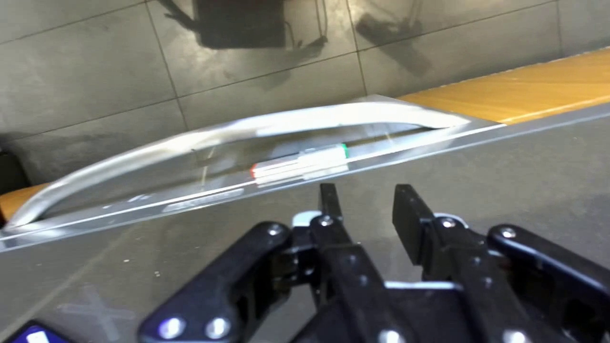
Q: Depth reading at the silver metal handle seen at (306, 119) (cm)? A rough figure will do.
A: 39 centimetres.
